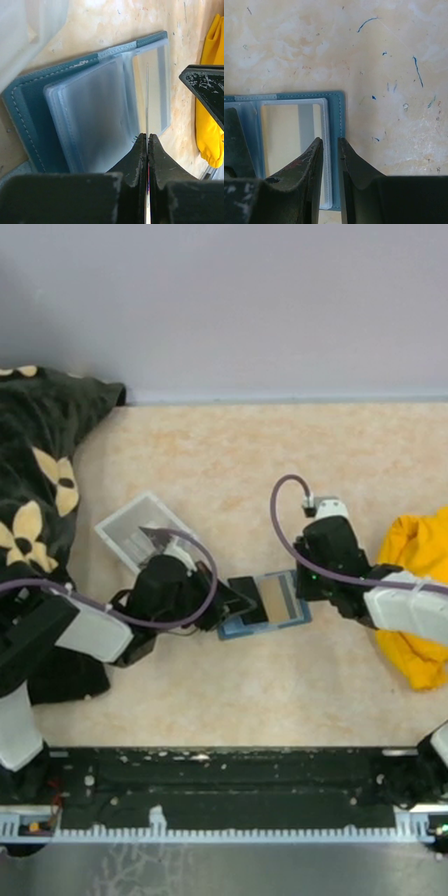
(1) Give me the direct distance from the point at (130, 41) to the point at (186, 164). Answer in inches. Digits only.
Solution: 10.2
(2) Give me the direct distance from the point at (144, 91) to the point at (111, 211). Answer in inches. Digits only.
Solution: 5.7
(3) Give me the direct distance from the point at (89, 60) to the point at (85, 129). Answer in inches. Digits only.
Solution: 1.6
